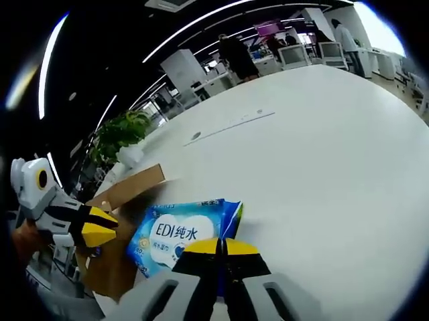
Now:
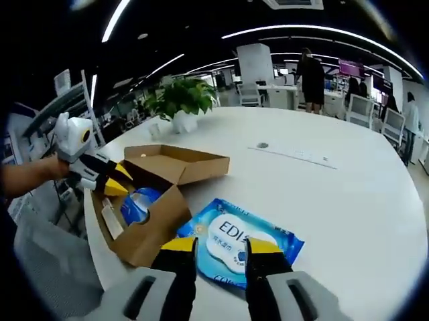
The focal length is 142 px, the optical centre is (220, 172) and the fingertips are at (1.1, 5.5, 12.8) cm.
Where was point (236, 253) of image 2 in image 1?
[173, 250]
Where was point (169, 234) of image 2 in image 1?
[123, 257]
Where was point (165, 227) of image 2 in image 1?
[122, 253]
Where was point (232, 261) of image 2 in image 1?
[171, 260]
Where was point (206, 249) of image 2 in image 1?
[151, 259]
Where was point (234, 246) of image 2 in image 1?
[170, 244]
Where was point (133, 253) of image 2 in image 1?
[106, 286]
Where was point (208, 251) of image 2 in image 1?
[153, 260]
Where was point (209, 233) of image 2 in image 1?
[150, 242]
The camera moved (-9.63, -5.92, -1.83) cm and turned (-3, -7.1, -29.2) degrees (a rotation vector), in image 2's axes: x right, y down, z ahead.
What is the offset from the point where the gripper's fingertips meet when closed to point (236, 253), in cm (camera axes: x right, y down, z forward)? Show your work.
Match in image 1: (173, 250)
Lens distortion: too large to triangulate
Depth by eye ~ 17.1 cm
Right of the camera ~ 2.1 cm
Down from the camera ~ 11.1 cm
Offset = (right, down, depth) - fingertips = (2.1, 11.1, 17.1) - (1.1, 5.5, 12.8) = (1.0, 5.6, 4.3) cm
Is that point where the fingertips would close? no
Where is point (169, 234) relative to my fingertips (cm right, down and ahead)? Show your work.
Match in image 1: (123, 257)
Lens distortion: too large to triangulate
Depth by eye ~ 22.7 cm
Right of the camera ~ -9.2 cm
Down from the camera ~ 11.2 cm
Offset = (right, down, depth) - fingertips = (-9.2, 11.2, 22.7) - (1.1, 5.5, 12.8) = (-10.3, 5.7, 9.9) cm
Is that point where the fingertips would close? no
